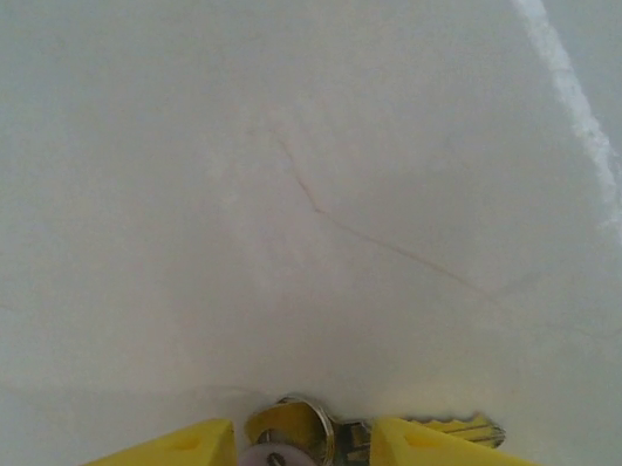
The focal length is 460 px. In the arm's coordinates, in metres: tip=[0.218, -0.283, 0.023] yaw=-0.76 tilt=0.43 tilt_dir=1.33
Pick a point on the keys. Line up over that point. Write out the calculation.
Keys: at (293, 433)
Where the gripper would land: (308, 433)
Gap right in the image ≈ -0.004 m
Gap up in the image ≈ -0.001 m
Image right, in the arm's axes = (cos(yaw), sin(yaw)) = (cos(-0.76), sin(-0.76)) = (0.725, -0.689)
Image up, in the arm's axes = (-sin(yaw), cos(yaw)) = (0.689, 0.725)
Move = gap right * image right + gap up * image up = -0.004 * (0.725, -0.689) + (-0.001) * (0.689, 0.725) = (-0.004, 0.002) m
Target = tip + move = (0.218, -0.283) + (-0.004, 0.002) = (0.214, -0.281) m
Distance to move = sqrt((-0.004)^2 + 0.002^2) = 0.004 m
Already lined up (within 0.02 m)? 0.004 < 0.02, so yes
